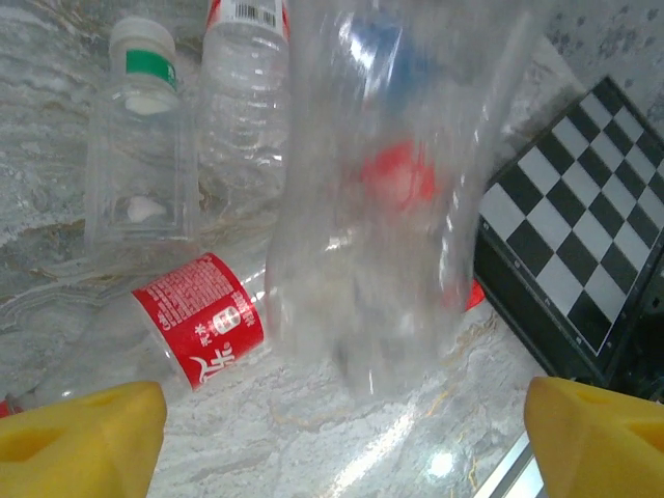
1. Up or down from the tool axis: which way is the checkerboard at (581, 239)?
down
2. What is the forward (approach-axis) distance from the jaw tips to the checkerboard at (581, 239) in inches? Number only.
10.7
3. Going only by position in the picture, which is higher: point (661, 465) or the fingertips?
the fingertips
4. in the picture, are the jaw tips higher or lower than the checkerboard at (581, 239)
lower
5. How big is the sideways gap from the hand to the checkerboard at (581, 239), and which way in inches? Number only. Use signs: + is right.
8.7
